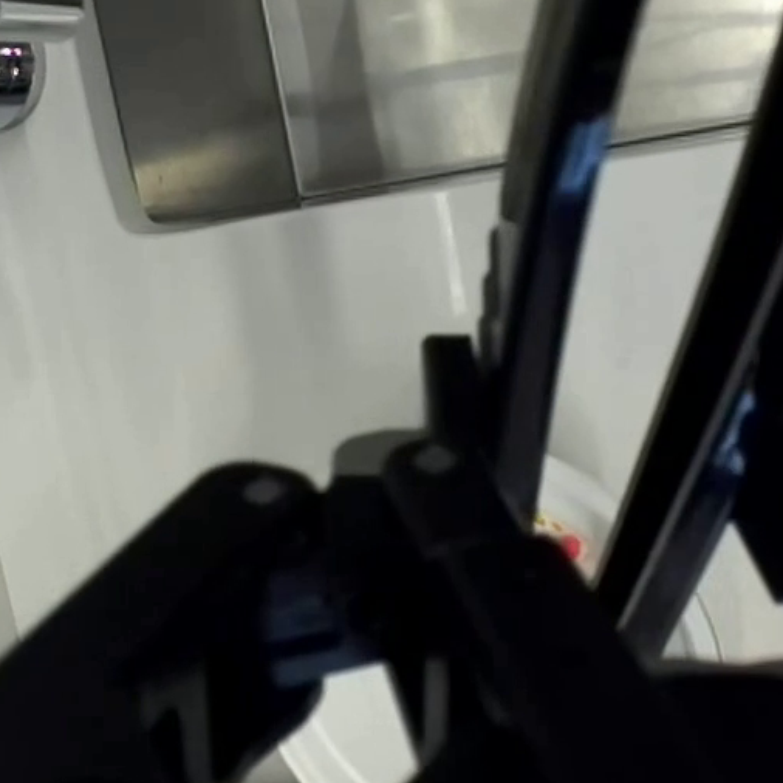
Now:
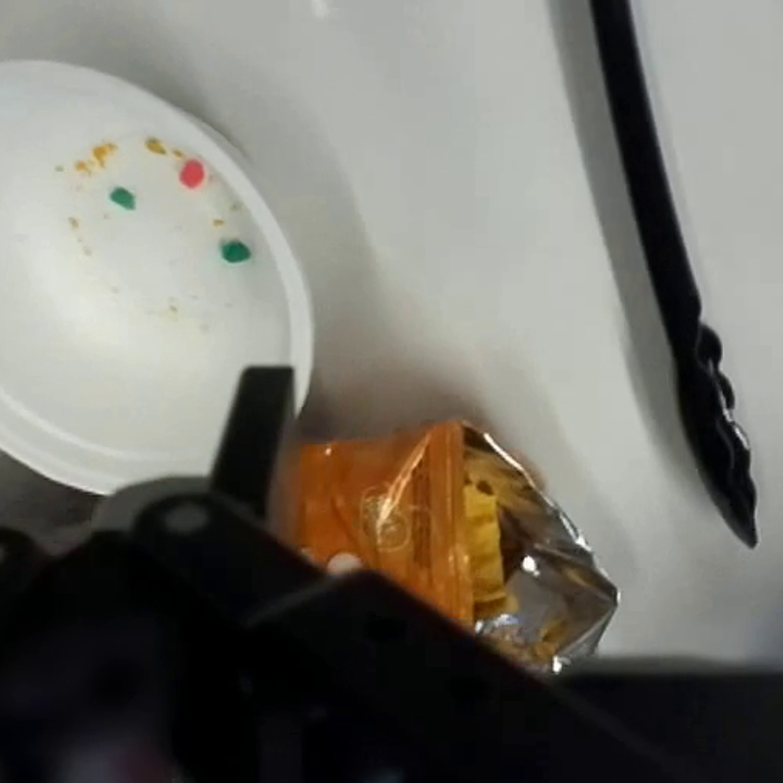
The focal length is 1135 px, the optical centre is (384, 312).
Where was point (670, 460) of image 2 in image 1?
out of view
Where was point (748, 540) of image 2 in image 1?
out of view
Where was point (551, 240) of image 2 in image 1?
out of view
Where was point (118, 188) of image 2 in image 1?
hidden
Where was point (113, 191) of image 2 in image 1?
hidden
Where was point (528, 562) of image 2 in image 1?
out of view
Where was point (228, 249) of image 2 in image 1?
hidden
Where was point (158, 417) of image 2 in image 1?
out of view
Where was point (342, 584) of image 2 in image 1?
on the gripper
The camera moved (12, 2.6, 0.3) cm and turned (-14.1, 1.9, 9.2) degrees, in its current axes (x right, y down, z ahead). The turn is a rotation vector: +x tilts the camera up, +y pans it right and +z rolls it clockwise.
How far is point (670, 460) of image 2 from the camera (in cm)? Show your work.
Match in image 1: out of view, so can't triangulate
Estimated depth ≈ 39.3 cm
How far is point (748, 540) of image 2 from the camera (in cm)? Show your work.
Match in image 1: out of view, so can't triangulate
Estimated depth ≈ 39.3 cm
